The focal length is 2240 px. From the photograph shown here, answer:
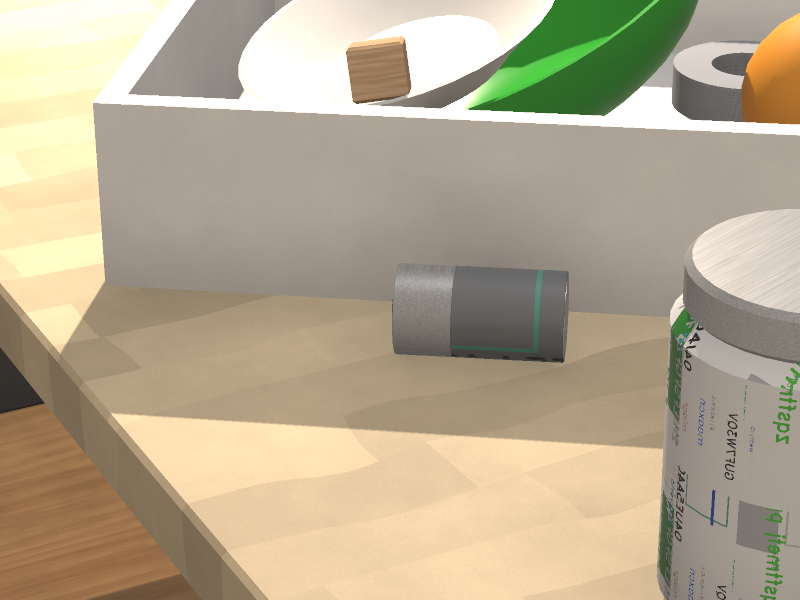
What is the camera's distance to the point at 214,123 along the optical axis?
0.830 m

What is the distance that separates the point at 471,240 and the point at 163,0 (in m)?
0.404

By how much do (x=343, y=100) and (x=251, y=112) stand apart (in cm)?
13.1

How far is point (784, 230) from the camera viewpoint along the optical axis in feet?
2.088

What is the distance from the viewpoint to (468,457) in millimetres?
743

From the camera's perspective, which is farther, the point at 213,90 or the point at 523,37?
the point at 213,90

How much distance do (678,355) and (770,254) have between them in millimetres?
38

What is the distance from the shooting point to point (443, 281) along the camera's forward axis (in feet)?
2.601

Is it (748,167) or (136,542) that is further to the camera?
(136,542)

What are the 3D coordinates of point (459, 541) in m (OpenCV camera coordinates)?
(0.018, 0.075, 0.695)

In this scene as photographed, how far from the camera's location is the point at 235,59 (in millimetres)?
1029

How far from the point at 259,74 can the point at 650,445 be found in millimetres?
294

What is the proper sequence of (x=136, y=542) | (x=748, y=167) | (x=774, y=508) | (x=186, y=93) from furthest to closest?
(x=136, y=542) > (x=186, y=93) > (x=748, y=167) > (x=774, y=508)

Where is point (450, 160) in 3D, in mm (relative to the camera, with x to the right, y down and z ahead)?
(19, -51, 823)

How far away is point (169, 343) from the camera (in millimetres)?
820

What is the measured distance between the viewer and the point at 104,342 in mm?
821

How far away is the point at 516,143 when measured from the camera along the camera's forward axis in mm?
816
